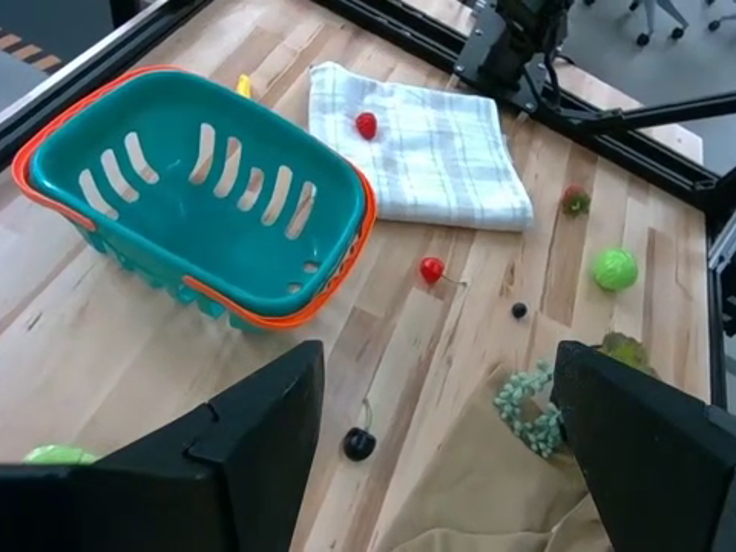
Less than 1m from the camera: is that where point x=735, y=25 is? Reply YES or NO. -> NO
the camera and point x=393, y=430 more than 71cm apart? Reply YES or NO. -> NO
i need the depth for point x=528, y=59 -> roughly 65.2cm
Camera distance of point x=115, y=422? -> roughly 37.3cm
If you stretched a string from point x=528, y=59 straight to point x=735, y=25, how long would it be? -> roughly 410.5cm
